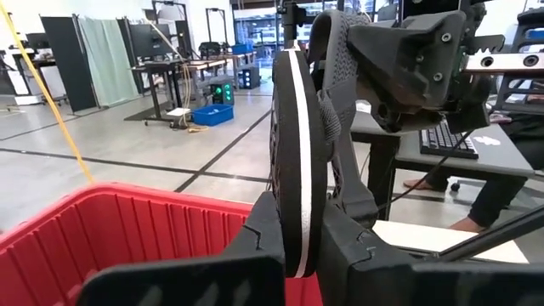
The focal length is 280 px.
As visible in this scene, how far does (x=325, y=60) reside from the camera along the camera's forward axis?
16.7 cm

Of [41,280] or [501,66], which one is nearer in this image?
[501,66]

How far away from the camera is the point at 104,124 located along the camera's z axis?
442.2cm

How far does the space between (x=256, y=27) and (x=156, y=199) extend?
235.60 inches

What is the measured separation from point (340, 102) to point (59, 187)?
3.278 m

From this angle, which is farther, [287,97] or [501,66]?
[501,66]

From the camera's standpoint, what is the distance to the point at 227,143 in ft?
11.576

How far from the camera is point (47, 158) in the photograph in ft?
10.791

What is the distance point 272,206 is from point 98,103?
19.980 feet

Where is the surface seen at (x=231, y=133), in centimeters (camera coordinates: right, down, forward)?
(-59.3, -30.4, 384.9)

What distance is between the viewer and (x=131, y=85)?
5.568 m

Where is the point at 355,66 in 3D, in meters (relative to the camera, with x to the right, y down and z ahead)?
(0.049, -0.054, 0.166)

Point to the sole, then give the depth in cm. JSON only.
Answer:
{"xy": [293, 171], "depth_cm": 7.8}

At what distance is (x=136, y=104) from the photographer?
5.404 m

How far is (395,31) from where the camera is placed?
0.165 meters

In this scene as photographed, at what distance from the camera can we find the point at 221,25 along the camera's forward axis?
5.685 m

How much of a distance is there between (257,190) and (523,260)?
203.8 cm

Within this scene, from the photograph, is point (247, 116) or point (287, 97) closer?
point (287, 97)
